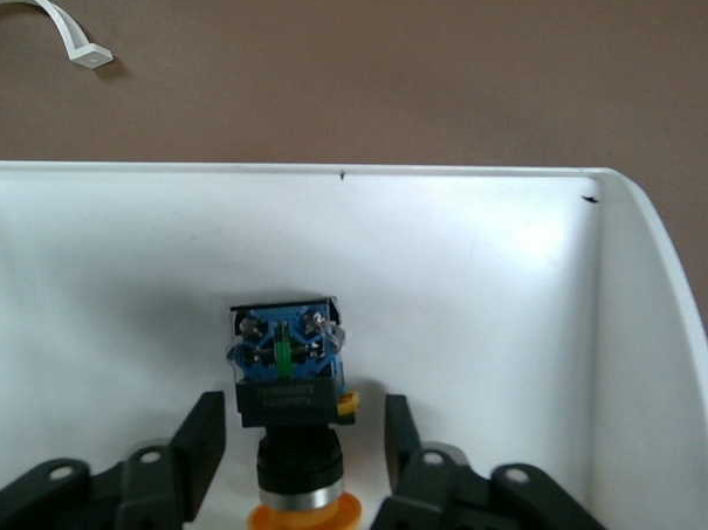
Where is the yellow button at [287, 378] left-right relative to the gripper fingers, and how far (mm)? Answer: For the yellow button at [287, 378]: 5 millimetres to the left.
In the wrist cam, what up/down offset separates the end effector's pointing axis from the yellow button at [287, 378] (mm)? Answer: Just 20 millimetres up.
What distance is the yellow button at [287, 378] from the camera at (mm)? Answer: 148 millimetres.
